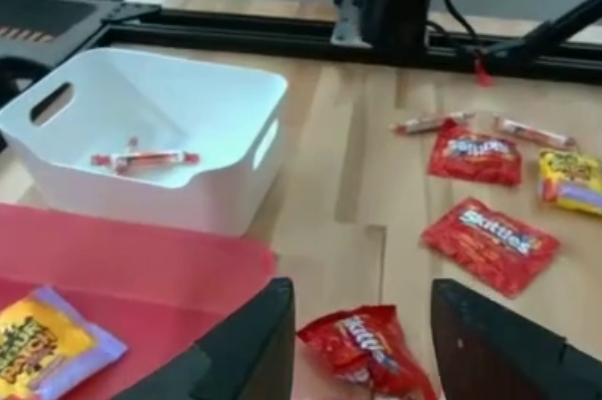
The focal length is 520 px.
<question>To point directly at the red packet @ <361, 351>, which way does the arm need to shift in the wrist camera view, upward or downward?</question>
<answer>down</answer>
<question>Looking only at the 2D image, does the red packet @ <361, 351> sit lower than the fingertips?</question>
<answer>yes</answer>
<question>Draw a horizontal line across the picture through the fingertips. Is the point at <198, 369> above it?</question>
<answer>no</answer>
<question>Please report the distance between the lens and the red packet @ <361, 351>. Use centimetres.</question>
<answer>30.7</answer>
